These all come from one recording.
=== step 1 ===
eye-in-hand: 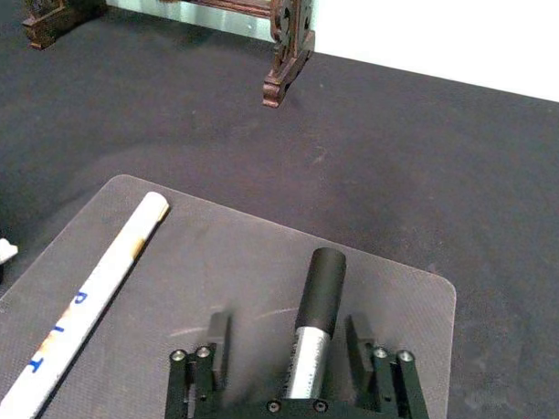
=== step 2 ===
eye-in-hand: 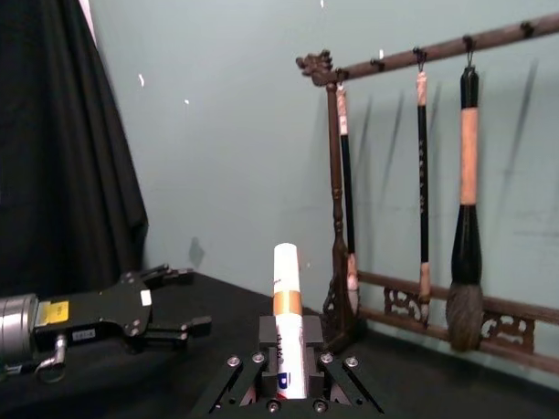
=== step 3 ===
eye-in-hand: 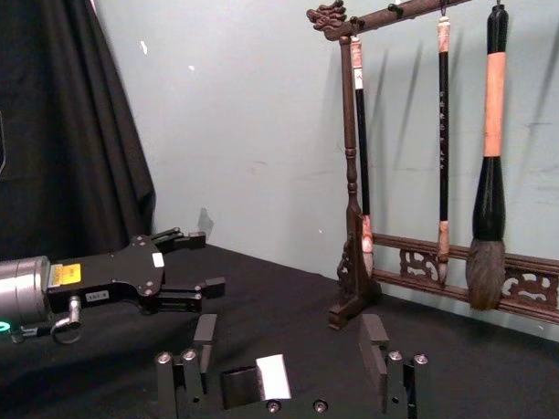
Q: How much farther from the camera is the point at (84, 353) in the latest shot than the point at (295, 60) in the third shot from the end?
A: 11.8 cm
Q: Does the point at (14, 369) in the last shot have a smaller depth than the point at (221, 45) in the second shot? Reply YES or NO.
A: YES
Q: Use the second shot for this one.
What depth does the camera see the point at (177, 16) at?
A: About 69.9 cm
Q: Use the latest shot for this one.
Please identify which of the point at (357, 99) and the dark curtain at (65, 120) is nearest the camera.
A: The point at (357, 99)
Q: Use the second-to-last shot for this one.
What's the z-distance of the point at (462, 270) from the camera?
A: About 32.0 cm
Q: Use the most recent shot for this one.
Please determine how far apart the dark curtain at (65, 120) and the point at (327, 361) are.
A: About 83.0 cm
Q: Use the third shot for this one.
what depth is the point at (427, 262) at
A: About 38.4 cm
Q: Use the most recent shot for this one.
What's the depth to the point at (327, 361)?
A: About 36.7 cm
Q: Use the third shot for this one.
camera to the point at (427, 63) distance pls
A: About 39.0 cm
